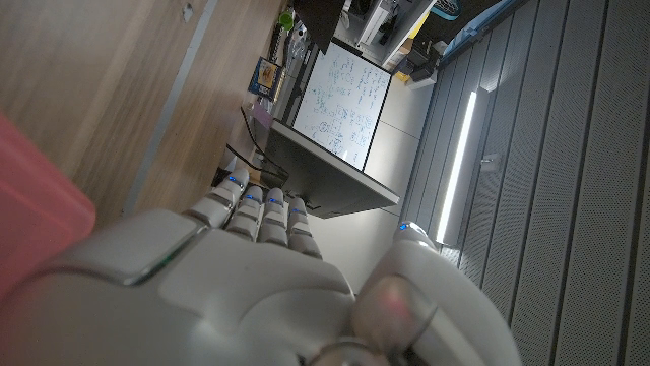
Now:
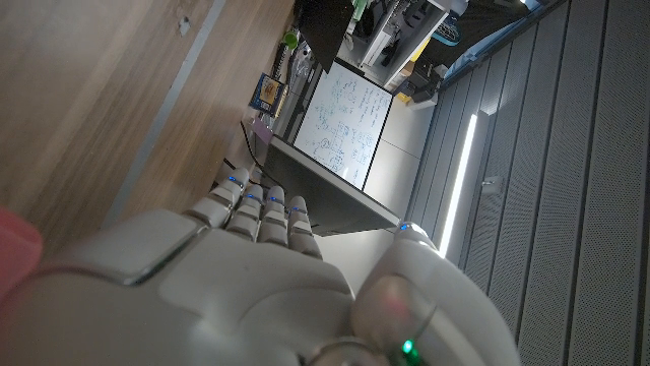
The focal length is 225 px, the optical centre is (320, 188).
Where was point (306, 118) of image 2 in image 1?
[304, 101]
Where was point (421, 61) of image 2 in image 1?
[420, 38]
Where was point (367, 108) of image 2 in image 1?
[365, 89]
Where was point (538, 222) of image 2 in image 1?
[535, 197]
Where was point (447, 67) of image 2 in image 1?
[446, 43]
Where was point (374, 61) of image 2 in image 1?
[371, 39]
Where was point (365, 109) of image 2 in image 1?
[363, 90]
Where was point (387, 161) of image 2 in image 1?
[386, 142]
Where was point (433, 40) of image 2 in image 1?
[432, 14]
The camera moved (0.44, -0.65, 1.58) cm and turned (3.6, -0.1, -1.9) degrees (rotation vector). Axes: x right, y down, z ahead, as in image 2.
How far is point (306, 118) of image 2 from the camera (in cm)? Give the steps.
Match in image 1: (304, 101)
Lens distortion: small, but non-square pixels can throw off triangulation
Estimated depth ≈ 197.3 cm
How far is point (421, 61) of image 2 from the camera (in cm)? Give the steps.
Match in image 1: (420, 38)
Lens distortion: small, but non-square pixels can throw off triangulation
Estimated depth ≈ 229.0 cm
